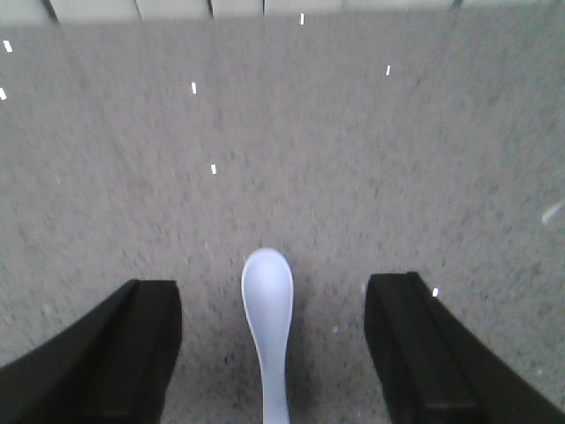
The distance from the camera to point column 462, row 314 is 12.5in.
The distance from the camera to point column 253, row 77 is 17.7in.
The distance from the camera to point column 424, row 83 is 17.4in.
